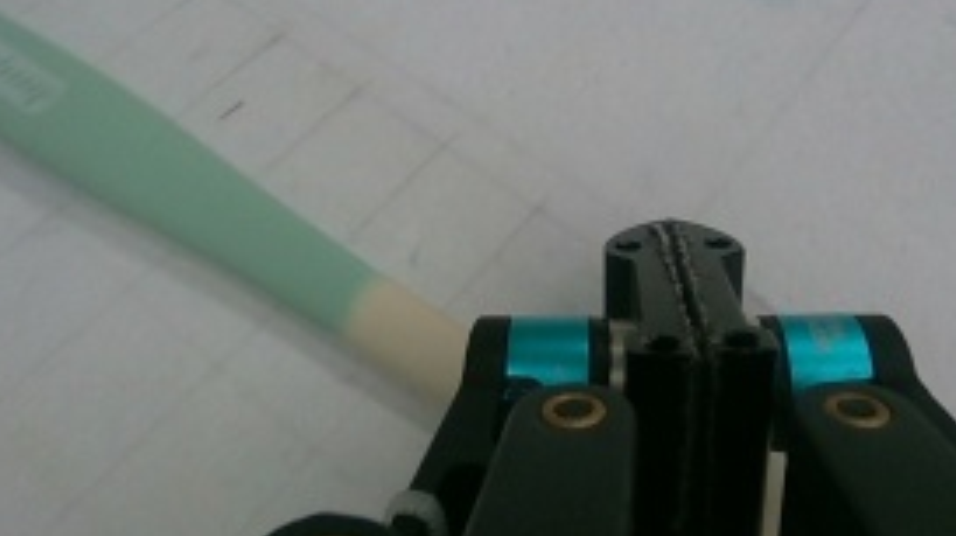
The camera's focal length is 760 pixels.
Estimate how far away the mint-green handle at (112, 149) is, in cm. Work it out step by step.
Real size ≈ 1.7 cm
Endpoints: (87, 188), (142, 103)
Size in the image = √((142 − 87)² + (188 − 103)²) = 101 px
Distance from the camera = focal length × real size / size in the image = 760 × 1.7 / 101 = 12.8 cm
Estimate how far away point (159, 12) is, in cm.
13.5
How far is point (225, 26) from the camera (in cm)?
13.4
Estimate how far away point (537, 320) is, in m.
0.086
